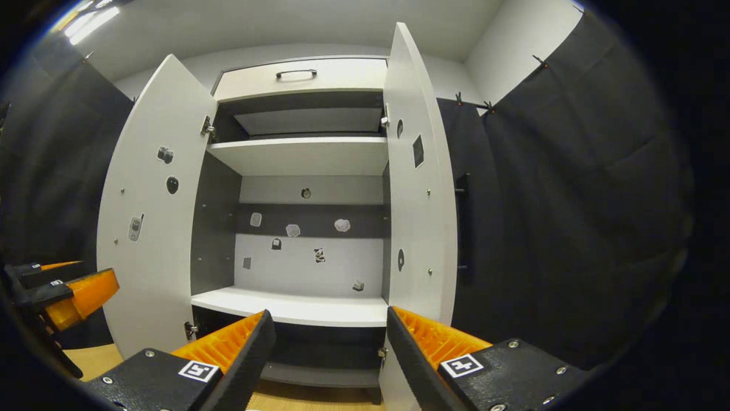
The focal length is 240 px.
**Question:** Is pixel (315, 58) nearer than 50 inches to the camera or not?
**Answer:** Yes

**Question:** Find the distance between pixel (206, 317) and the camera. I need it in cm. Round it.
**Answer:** 46

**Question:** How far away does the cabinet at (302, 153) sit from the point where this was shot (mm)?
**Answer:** 612

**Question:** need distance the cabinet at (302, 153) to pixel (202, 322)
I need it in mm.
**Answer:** 598

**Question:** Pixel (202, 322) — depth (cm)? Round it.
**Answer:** 44

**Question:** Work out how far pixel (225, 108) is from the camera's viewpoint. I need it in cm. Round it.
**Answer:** 58

